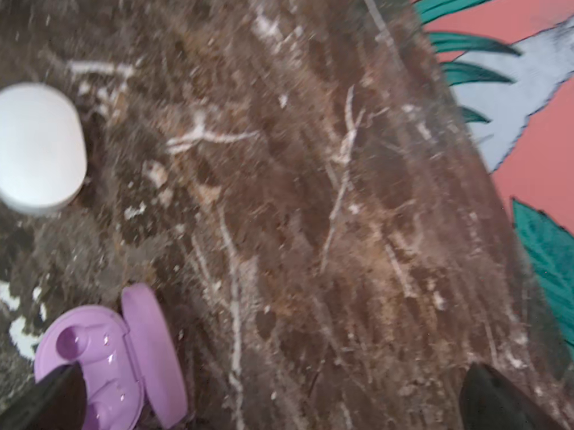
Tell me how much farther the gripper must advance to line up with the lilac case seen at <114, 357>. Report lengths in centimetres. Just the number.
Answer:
6.3
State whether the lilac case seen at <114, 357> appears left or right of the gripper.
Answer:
left
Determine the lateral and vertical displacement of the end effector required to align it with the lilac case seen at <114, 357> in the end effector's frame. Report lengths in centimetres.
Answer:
left: 7.2, down: 6.9
